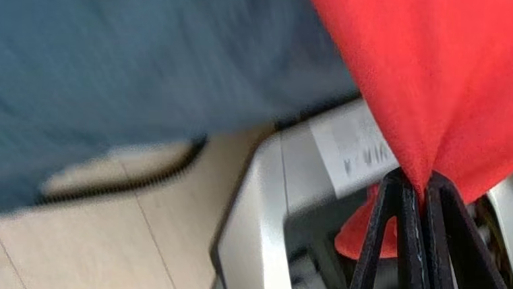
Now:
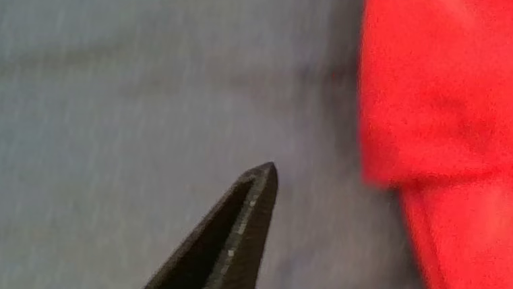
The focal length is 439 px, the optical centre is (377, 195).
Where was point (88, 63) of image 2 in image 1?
out of view
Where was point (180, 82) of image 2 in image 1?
out of view
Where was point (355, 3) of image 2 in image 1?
out of view
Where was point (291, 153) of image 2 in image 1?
out of view
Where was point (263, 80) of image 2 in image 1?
out of view
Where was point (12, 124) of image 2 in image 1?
out of view
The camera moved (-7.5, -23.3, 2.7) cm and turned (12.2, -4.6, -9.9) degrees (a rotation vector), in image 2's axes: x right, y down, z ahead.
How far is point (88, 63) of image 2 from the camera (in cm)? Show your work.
Same point in image 1: out of view, so can't triangulate
Depth by eye ≈ 12.6 cm
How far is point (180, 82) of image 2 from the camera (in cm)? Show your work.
Same point in image 1: out of view, so can't triangulate
Depth by eye ≈ 13.3 cm
